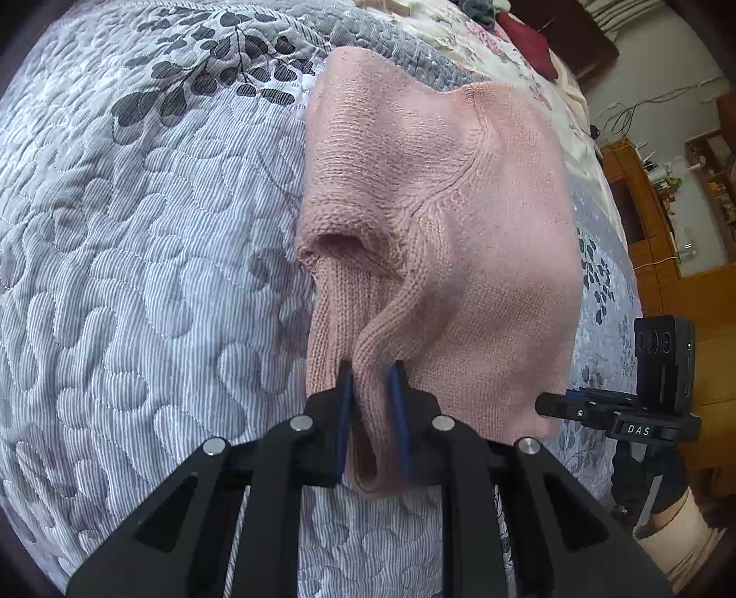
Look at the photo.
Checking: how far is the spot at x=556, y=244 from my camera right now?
Depth: 0.164 metres.
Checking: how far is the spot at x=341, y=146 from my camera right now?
Depth: 0.123 metres.
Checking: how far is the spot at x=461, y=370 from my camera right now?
Depth: 0.137 metres.
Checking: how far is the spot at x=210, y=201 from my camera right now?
Depth: 0.123 metres.
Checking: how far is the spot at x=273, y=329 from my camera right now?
Depth: 0.123 metres.
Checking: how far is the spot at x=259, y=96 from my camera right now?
Depth: 0.152 metres.
